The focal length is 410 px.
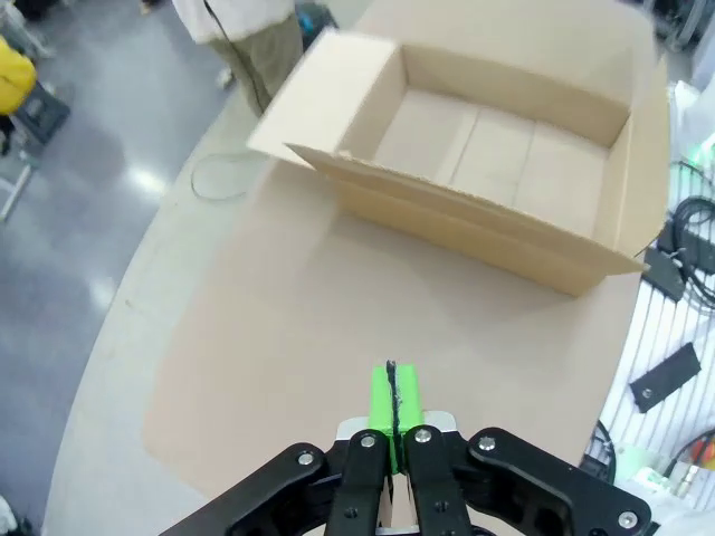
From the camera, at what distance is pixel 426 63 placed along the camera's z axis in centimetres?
54.8

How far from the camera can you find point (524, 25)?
0.630 metres

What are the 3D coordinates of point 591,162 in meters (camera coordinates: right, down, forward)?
(0.359, -0.166, 0.525)

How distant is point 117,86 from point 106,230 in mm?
1163

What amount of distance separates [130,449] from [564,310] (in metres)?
1.761

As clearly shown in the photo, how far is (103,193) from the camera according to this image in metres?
1.933

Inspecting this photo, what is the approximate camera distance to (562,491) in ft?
0.245

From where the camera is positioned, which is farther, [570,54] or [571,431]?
[570,54]

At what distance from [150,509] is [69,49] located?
3799 millimetres

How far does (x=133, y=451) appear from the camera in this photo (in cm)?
146.1

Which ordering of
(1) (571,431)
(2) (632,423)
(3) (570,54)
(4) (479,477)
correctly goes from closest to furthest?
(4) (479,477), (1) (571,431), (2) (632,423), (3) (570,54)

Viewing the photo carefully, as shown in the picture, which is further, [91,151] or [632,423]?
[91,151]

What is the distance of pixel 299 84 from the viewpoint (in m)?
0.522

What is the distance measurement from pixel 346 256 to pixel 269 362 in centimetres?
18.1

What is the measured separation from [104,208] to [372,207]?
6.486 feet

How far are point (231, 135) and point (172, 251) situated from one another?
631 mm

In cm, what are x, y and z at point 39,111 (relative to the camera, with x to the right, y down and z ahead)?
(-223.8, -114.1, 207.6)

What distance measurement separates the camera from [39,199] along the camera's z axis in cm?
209.0

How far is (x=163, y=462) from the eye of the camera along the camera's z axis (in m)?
0.524

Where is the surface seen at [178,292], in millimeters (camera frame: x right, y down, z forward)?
(-761, 87, 1632)

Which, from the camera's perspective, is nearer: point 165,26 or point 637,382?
point 637,382

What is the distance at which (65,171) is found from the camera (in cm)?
209.6

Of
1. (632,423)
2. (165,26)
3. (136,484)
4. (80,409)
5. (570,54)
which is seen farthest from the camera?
(165,26)
